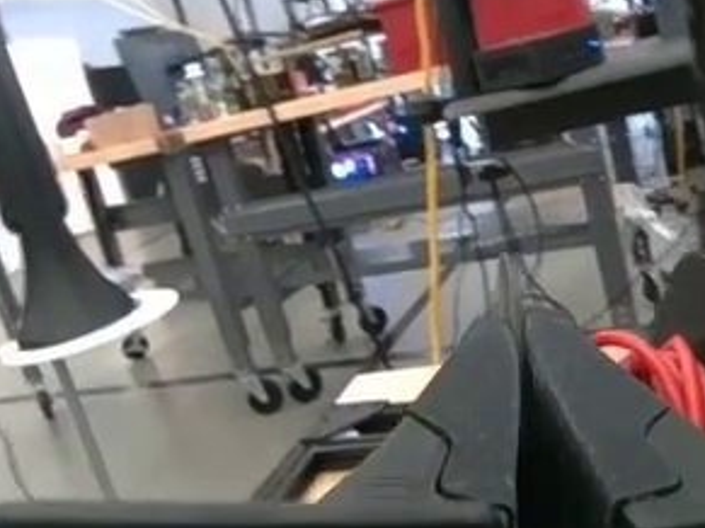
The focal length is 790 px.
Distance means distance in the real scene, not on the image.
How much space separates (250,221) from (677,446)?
249.1 cm

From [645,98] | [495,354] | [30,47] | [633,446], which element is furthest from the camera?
[30,47]

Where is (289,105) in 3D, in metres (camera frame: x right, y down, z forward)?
(-0.179, -0.469, 2.325)

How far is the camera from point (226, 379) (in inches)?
125.64

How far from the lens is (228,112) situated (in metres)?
2.49

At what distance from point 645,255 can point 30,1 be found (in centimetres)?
420.4

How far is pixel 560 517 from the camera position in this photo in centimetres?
7.9

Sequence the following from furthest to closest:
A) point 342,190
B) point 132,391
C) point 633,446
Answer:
point 132,391 → point 342,190 → point 633,446

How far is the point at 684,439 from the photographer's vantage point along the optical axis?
0.216 ft

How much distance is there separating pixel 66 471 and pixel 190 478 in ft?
1.90

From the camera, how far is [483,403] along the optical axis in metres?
0.07

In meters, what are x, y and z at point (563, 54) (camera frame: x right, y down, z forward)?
(0.243, -0.241, 0.869)

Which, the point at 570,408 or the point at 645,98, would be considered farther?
the point at 645,98

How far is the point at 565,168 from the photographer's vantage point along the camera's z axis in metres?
2.05

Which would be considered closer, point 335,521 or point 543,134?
point 335,521

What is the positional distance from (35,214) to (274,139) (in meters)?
0.91

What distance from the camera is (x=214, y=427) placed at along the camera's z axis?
2.76 meters

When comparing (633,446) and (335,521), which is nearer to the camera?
(335,521)

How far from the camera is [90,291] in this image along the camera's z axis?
184.8 centimetres

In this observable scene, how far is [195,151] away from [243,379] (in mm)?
792

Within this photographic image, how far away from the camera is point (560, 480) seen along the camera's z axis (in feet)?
0.25

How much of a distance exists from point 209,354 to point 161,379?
0.22 m

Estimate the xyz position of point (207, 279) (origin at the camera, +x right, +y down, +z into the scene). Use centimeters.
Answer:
(-47.2, 4.8, 269.6)
